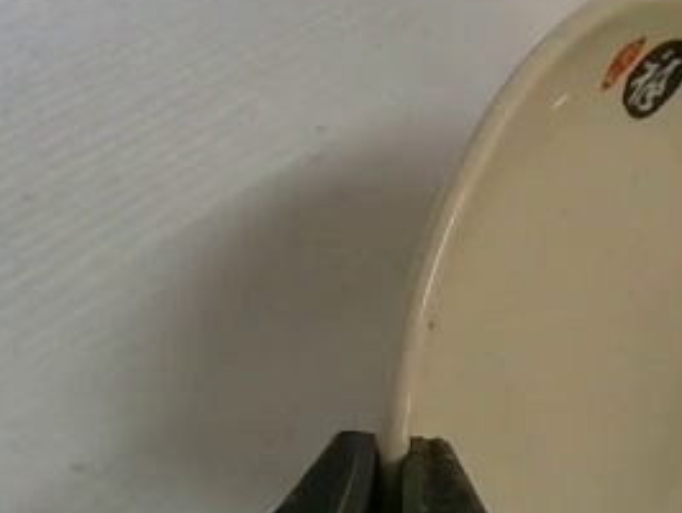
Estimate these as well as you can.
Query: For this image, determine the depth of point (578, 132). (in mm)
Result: About 173 millimetres
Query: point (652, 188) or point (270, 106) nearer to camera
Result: Point (652, 188)
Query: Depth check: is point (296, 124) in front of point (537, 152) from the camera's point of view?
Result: No
